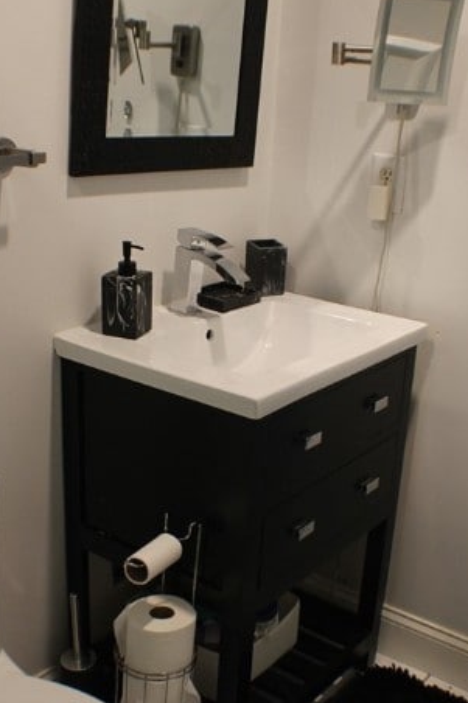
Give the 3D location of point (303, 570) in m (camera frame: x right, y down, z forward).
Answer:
(0.13, 0.42, 1.75)

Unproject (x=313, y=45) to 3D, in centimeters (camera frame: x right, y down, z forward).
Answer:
(18, -68, 207)

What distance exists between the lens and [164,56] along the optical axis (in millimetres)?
1834

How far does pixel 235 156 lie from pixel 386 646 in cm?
122

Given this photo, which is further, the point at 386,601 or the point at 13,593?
the point at 386,601

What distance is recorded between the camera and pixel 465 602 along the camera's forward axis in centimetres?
209

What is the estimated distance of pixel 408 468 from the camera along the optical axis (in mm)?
2117

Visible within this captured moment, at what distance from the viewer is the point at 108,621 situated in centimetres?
208

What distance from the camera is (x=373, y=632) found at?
2.11 metres

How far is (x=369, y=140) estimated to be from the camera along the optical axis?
202 centimetres

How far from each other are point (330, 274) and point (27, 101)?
2.73 ft

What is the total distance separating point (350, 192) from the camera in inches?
81.8

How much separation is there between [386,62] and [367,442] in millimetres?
744

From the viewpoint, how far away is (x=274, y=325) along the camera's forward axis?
2011mm

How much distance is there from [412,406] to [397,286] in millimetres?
272

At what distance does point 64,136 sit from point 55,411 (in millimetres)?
519

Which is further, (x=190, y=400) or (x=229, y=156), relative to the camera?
(x=229, y=156)

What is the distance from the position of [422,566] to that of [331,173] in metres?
0.93

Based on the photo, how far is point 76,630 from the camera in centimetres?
191

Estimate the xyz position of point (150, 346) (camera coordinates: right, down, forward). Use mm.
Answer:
(-157, -10, 1742)

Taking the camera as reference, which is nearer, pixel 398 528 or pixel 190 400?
pixel 190 400
